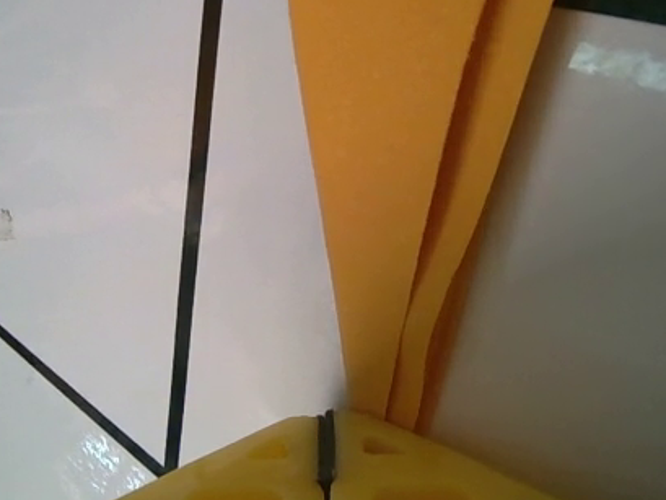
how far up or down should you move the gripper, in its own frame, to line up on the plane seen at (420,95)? 52 mm up.
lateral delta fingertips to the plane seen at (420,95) 10 mm to the right.
